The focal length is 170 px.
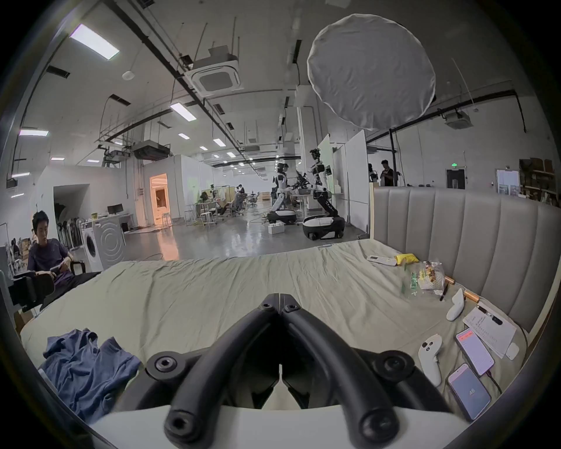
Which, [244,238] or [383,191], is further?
[244,238]

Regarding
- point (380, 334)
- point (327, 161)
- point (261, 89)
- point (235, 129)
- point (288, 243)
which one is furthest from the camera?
point (235, 129)

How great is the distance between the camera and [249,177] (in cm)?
721.4

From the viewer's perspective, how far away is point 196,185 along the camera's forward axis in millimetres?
7073

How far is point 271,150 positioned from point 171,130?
4.80 metres

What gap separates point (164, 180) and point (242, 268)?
763.3 centimetres

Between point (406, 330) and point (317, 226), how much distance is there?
2.35 m

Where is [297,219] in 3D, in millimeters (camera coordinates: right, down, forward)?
(462, -130, 4465)

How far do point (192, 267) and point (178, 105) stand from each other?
14.628 feet

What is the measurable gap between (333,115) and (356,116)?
6315mm

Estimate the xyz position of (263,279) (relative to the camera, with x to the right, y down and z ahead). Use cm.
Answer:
(-7.6, 24.1, 70.9)

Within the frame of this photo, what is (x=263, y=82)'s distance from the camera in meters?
4.43

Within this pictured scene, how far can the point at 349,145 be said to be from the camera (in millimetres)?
2854

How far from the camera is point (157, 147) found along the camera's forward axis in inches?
198.94

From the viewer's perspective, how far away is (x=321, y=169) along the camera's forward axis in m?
2.49

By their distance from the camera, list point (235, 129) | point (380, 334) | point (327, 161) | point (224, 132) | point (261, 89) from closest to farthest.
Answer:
point (380, 334) < point (327, 161) < point (261, 89) < point (224, 132) < point (235, 129)

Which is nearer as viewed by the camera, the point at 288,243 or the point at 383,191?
the point at 383,191

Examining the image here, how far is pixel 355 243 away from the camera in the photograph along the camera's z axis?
102.3 centimetres

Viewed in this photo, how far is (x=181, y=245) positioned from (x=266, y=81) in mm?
5845

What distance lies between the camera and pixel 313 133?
5.46 meters

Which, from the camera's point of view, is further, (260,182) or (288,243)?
(260,182)

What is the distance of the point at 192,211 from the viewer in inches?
248.35

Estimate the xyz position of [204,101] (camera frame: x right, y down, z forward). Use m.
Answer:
(-2.262, -3.638, 3.690)
